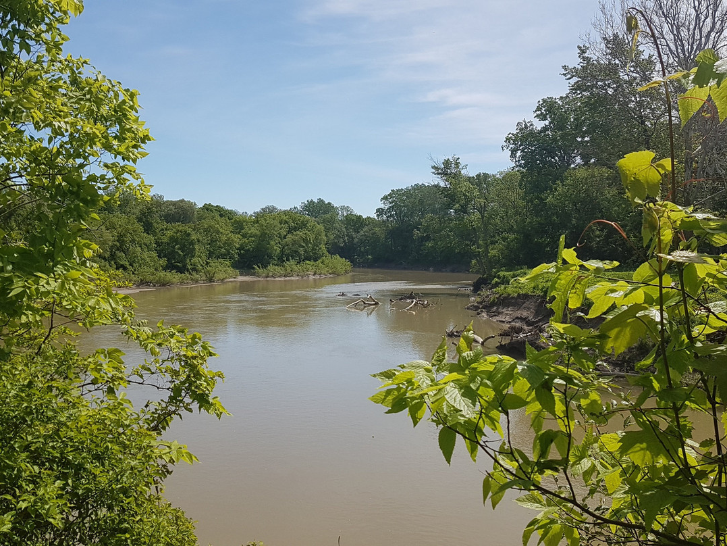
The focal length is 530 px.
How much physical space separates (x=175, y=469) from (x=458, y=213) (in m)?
28.1

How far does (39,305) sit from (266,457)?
16.4 feet

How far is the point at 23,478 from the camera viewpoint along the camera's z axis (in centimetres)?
223

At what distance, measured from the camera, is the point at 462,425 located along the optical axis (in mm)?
1056

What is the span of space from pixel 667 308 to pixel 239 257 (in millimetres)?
50160

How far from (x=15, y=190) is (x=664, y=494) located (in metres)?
2.94

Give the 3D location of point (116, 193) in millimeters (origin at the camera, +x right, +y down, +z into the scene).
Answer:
(-1540, -494, 3288)

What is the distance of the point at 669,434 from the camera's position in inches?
45.4

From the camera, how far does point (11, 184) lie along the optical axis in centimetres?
264

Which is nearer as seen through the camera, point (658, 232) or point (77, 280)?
point (658, 232)

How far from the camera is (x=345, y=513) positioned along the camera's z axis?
6.02 metres

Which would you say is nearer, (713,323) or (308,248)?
(713,323)

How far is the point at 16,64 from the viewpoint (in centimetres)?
272

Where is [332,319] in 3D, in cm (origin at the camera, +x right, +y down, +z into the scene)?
(-123, 186, 2092)

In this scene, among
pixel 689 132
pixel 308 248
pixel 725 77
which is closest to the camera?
pixel 725 77

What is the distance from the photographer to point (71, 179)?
229cm

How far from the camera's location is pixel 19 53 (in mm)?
2667

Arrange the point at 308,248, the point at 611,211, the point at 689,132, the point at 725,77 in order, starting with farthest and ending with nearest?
1. the point at 308,248
2. the point at 611,211
3. the point at 689,132
4. the point at 725,77

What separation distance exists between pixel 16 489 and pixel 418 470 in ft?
18.8

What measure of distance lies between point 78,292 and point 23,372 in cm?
72

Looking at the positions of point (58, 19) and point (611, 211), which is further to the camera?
point (611, 211)

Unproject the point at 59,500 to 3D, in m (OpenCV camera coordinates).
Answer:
(-1.27, 0.95, 2.20)

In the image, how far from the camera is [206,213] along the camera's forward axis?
60176 millimetres
